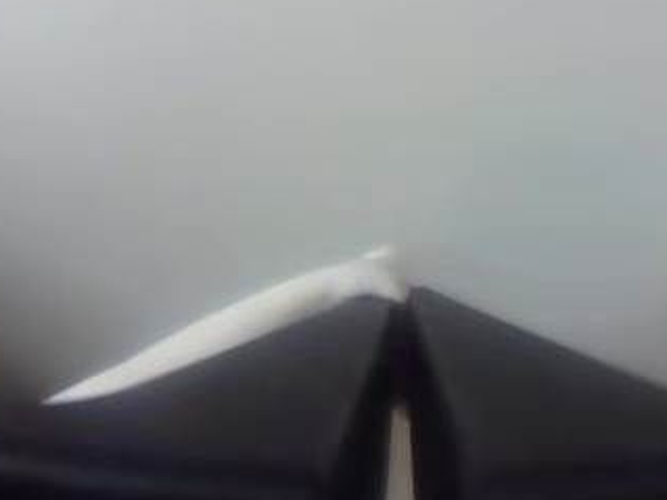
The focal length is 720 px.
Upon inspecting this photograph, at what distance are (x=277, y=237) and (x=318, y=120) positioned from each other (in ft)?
0.185

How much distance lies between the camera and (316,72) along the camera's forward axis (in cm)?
24.8

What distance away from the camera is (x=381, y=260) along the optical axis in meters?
0.282

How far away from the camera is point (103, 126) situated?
0.288 m

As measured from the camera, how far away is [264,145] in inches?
10.62

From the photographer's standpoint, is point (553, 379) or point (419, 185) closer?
point (553, 379)

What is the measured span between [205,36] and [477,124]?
104mm

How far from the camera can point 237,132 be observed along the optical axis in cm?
27.0

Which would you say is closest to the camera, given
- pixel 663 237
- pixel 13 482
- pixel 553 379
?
pixel 13 482

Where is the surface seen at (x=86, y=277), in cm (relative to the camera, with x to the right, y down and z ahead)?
(-12.0, 1.6, 33.8)

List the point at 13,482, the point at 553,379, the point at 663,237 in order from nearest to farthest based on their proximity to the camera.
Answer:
the point at 13,482
the point at 553,379
the point at 663,237

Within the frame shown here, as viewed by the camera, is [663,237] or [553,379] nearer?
[553,379]

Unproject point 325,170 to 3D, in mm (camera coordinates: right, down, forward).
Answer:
(-3, -30, 268)

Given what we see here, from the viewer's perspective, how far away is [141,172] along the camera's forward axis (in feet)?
0.966

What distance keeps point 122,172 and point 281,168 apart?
0.245 ft

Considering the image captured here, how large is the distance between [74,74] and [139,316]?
0.121m

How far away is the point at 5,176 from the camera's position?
321mm

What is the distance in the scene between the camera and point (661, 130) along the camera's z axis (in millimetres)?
223

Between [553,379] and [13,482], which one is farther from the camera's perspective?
[553,379]

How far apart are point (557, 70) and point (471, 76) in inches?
1.14

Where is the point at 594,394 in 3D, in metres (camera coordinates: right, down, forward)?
(0.022, 0.013, 0.058)

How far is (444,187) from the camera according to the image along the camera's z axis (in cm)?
25.8

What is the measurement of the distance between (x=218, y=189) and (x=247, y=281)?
44 millimetres
